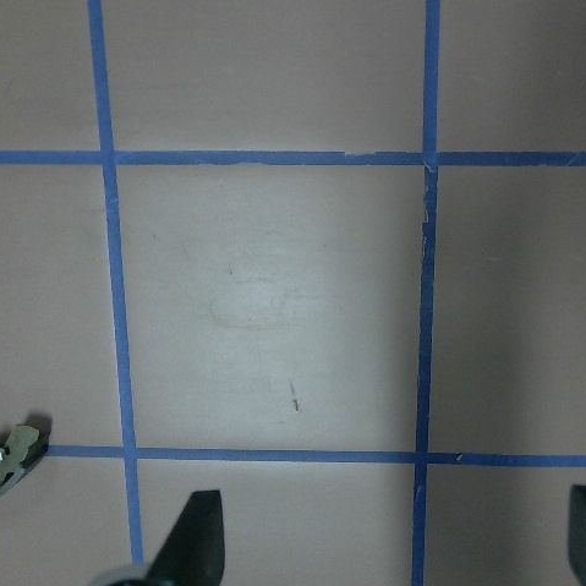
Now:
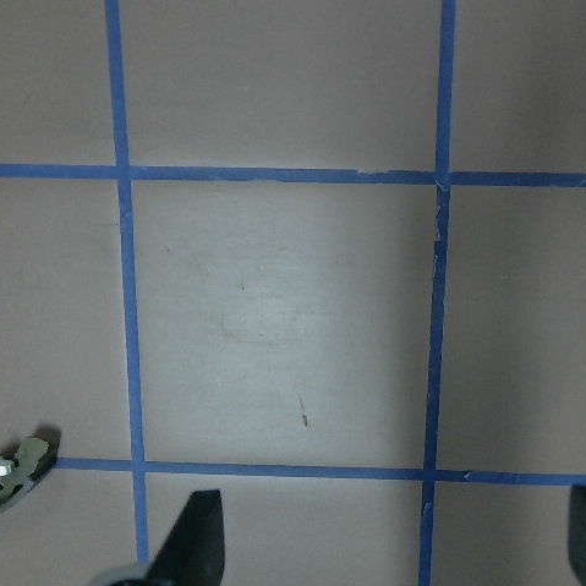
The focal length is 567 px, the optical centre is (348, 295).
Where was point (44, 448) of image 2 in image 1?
[35, 436]
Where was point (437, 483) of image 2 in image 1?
[429, 466]
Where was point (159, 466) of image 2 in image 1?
[150, 453]
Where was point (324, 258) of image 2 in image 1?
[312, 241]
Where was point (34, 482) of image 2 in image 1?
[26, 470]
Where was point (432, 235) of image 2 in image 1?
[420, 217]
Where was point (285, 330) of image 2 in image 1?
[274, 315]
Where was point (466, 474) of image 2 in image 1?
[458, 456]
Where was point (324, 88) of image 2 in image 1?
[309, 69]
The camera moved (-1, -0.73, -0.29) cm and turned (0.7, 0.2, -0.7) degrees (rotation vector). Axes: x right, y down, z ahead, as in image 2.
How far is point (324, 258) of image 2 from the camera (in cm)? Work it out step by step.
Same point in image 1: (312, 241)
Lens distortion: small
Without the rotation = (312, 241) rotated by (-0.7, -0.2, 0.7) degrees = (311, 248)
Shift in x = 311 - 324 = -13 px
Pixels from centre = 311 - 348 = -37 px
Depth = (focal length * move right - pixels from centre * move ahead) / shift = (567 * (-1) - (-37) * (-0.29)) / (-13) = (-567 - 10.73) / (-13) = -577.73 / (-13) = 44.4 cm
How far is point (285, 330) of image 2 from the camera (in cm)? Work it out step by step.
Same point in image 1: (274, 315)
Lens distortion: small
Without the rotation = (274, 315) rotated by (-0.7, -0.2, 0.7) degrees = (272, 321)
Shift in x = 272 - 285 = -13 px
Pixels from centre = 272 - 348 = -76 px
Depth = (focal length * move right - pixels from centre * move ahead) / shift = (567 * (-1) - (-76) * (-0.29)) / (-13) = (-567 - 22.04) / (-13) = -589.04 / (-13) = 45.3 cm
